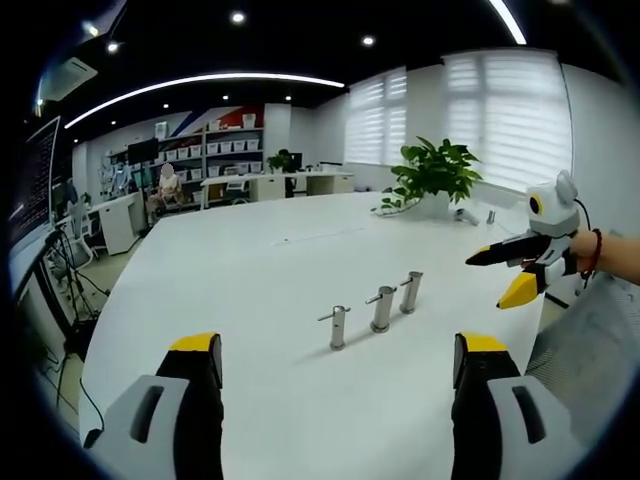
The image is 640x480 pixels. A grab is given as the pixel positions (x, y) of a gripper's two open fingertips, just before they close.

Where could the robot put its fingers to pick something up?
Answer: [[400, 280], [417, 303]]

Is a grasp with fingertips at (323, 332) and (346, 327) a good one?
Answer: No

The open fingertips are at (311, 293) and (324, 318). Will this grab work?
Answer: No

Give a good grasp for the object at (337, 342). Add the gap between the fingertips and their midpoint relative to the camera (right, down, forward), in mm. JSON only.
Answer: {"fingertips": [[307, 335], [360, 324]], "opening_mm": 63, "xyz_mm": [0, 99, 228]}

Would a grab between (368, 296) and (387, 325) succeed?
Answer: Yes

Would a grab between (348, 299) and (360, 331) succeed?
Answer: No

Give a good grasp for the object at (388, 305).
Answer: [[371, 295], [397, 322]]

